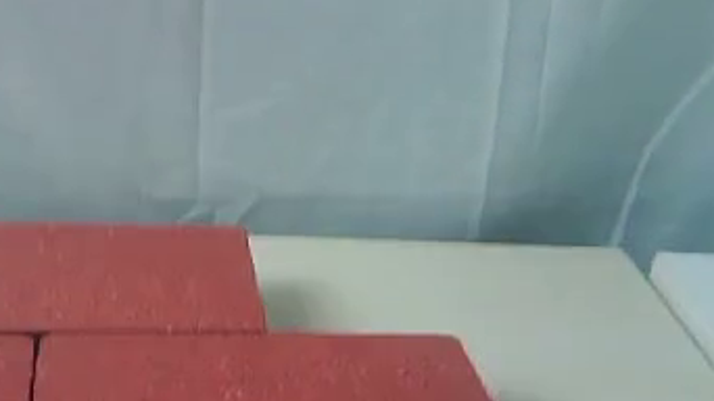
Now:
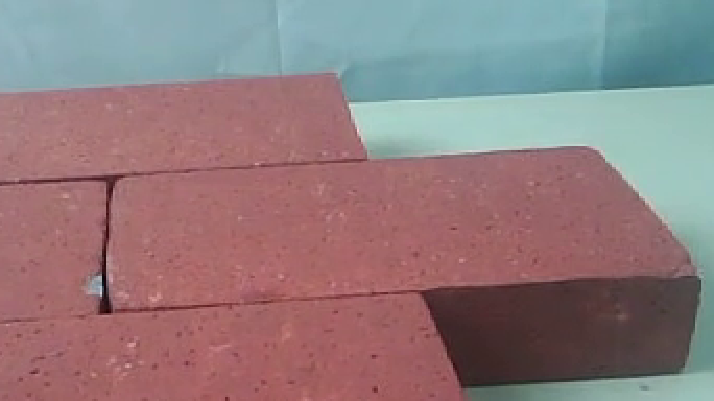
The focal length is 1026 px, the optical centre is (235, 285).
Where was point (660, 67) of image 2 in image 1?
[531, 223]
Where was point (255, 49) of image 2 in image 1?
[177, 177]
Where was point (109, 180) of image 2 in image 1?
[36, 336]
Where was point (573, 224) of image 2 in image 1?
out of view
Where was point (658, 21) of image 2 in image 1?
[532, 186]
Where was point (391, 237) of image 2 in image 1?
out of view
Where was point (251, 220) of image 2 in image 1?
[160, 392]
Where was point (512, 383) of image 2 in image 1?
out of view
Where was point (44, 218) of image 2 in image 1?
out of view
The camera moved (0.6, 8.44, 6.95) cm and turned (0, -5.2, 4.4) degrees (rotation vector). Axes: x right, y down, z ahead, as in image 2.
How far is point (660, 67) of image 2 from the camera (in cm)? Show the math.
Match in image 1: (531, 223)
Lens distortion: small
Without the rotation = (531, 223) rotated by (0, 5.2, -4.4) degrees = (629, 194)
Parallax in y = 194 - 67 = 127 px
Pixels from centre = 194 - 285 = -91 px
Depth = (focal length * move down - pixels from centre * move ahead) / parallax = (1026 * 8.44 - (-91) * 6.95) / 127 = (8659.44 - (-632.45)) / 127 = 9291.89 / 127 = 73.2 cm
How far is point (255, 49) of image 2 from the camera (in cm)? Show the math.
Match in image 1: (177, 177)
Lens distortion: small
Without the rotation = (177, 177) rotated by (0, 5.2, -4.4) degrees = (262, 178)
Parallax in y = 178 - 49 = 129 px
Pixels from centre = 178 - 285 = -107 px
Depth = (focal length * move down - pixels from centre * move ahead) / parallax = (1026 * 8.44 - (-107) * 6.95) / 129 = (8659.44 - (-743.65)) / 129 = 9403.09 / 129 = 72.9 cm
